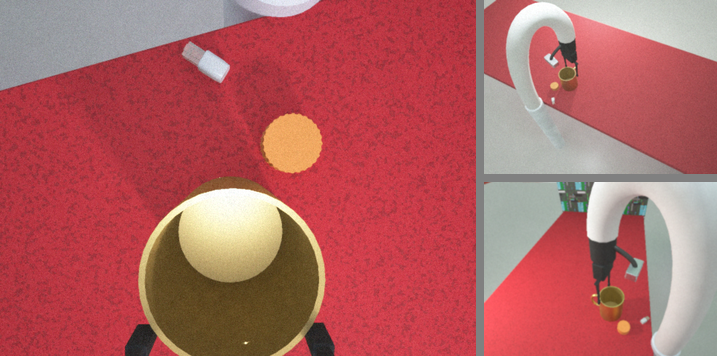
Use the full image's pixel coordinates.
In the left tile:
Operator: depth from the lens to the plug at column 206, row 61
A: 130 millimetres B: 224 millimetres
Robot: B
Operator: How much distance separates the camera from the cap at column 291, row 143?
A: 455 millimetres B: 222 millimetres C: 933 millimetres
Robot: B
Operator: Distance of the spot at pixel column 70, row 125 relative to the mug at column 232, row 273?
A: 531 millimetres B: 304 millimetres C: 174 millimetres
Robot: C
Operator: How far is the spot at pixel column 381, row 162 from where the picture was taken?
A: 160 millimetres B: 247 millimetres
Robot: B
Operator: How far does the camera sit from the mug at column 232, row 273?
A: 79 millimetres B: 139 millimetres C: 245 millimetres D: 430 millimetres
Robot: C
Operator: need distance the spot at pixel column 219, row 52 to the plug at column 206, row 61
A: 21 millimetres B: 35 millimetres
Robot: A
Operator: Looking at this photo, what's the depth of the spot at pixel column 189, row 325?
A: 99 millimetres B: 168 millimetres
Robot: B
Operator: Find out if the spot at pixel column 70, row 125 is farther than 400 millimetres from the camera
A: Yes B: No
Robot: B
